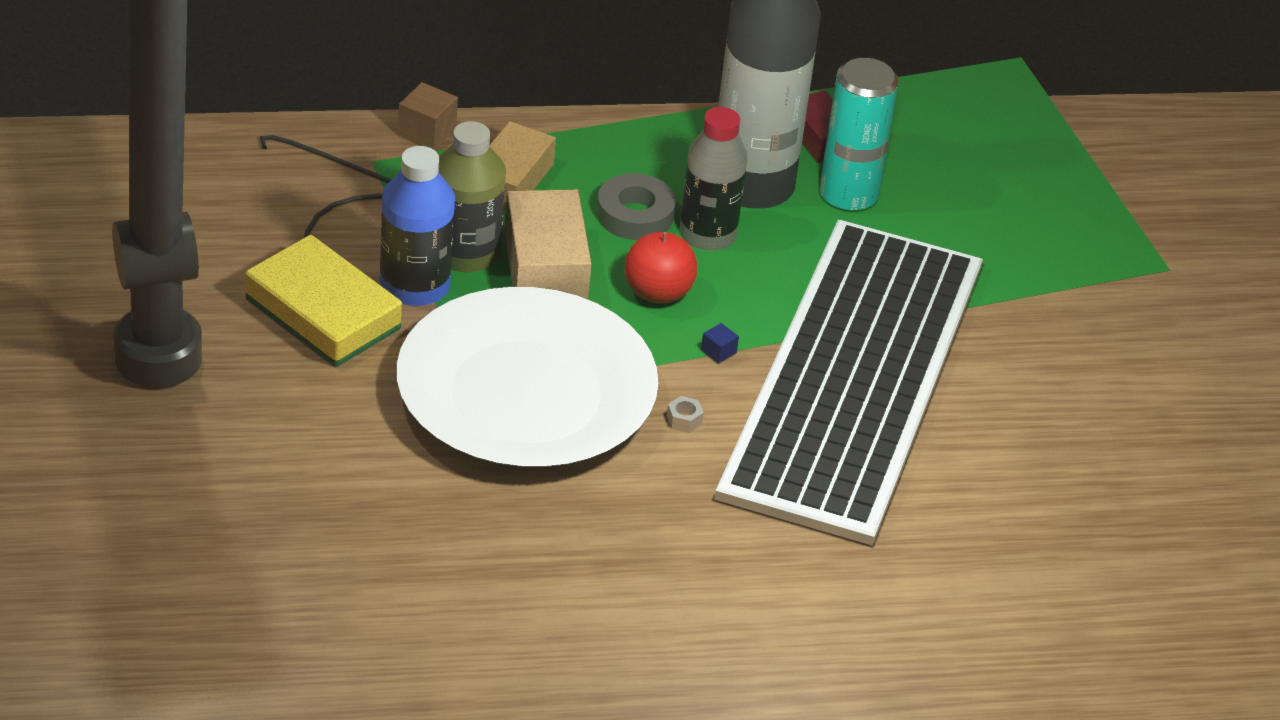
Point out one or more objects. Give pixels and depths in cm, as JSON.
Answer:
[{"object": "keyboard", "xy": [851, 383], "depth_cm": 259.3}, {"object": "can", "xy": [858, 134], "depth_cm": 271.8}]

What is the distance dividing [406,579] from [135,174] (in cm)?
36.9

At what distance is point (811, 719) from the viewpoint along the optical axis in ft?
7.700

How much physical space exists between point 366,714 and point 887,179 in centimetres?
77.6

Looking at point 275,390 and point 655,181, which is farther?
point 655,181

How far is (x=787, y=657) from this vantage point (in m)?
2.390

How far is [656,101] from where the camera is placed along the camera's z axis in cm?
412.6

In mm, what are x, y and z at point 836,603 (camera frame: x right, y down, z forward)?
(150, 186, 2435)

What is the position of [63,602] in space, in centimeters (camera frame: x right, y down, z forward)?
(-43.0, 18.1, 237.2)

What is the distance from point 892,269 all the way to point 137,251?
25.59 inches

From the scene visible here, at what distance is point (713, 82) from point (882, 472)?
170.9cm

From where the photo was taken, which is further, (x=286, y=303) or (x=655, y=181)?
(x=655, y=181)

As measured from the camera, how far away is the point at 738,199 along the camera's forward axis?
2.703m

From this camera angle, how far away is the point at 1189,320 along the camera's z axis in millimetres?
2711

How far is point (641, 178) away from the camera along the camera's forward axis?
276.1 cm

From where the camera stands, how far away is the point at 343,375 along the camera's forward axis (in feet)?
8.454

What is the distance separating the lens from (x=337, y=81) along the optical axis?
4.103 meters
